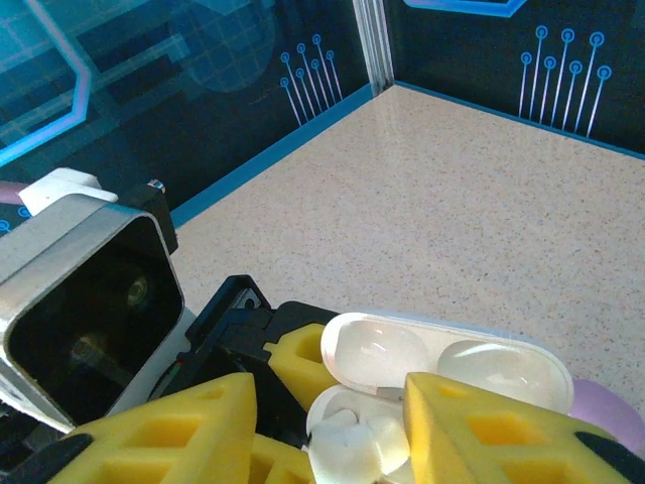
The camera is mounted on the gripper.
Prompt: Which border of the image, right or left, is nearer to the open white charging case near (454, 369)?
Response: right

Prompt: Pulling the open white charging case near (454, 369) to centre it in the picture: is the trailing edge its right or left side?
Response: right

